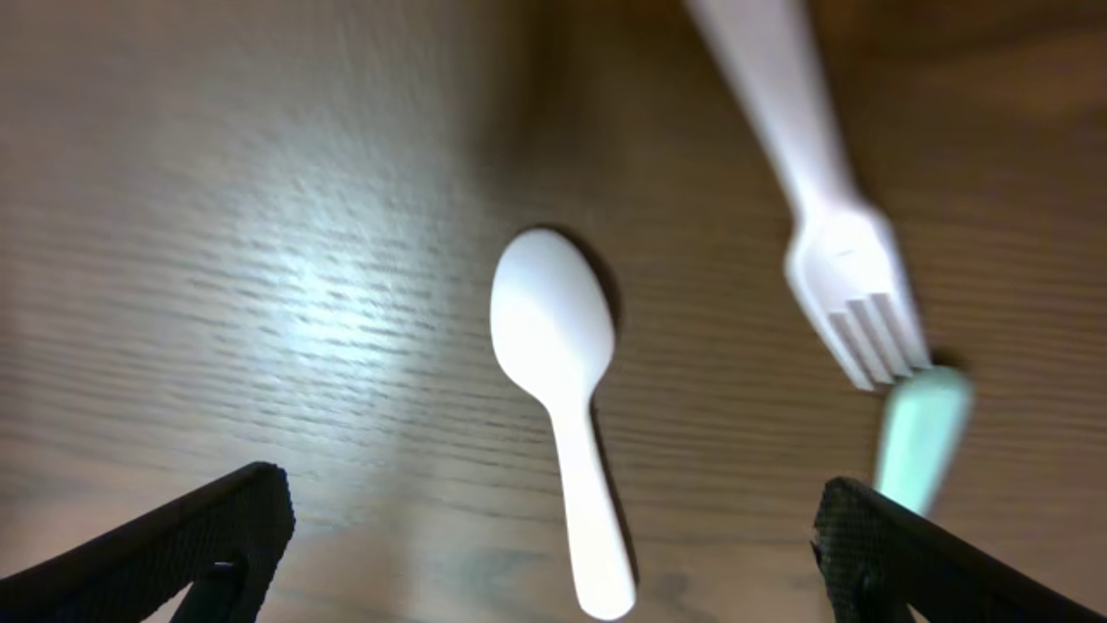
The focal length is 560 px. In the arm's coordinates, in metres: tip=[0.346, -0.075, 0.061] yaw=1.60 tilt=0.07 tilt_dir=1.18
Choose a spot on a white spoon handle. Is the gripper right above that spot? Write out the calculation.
White spoon handle: pixel (597, 551)
Spot straight below the gripper: (532, 321)
Offset right in the picture ≈ 0.023 m
Offset up in the picture ≈ -0.100 m
Picture right, in the arm's axes = (cos(yaw), sin(yaw)) = (cos(1.60), sin(1.60)) = (-0.029, 1.000)
Picture up, in the arm's axes = (-sin(yaw), cos(yaw)) = (-1.000, -0.029)
Move = offset right × picture right + offset up × picture up = 0.023 × (-0.029, 1.000) + (-0.100) × (-1.000, -0.029) = (0.099, 0.026) m
Target = tip + move = (0.346, -0.075) + (0.099, 0.026) = (0.445, -0.049) m
Length of the move = √(0.099² + 0.026²) = 0.102 m
Lined up (within 0.02 m)? 0.102 ≥ 0.02, so no
